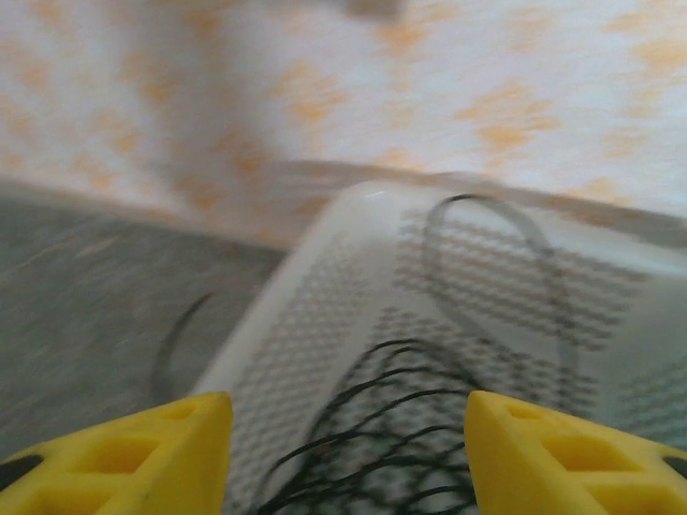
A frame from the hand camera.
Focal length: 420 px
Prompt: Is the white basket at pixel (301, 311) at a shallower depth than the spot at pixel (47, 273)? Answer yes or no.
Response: yes

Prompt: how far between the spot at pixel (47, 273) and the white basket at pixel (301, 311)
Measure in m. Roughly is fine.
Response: about 0.32 m

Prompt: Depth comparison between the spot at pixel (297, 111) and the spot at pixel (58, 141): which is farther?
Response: the spot at pixel (58, 141)

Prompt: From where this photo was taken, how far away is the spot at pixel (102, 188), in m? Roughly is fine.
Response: about 0.49 m

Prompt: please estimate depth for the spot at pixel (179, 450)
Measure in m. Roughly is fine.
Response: about 0.07 m

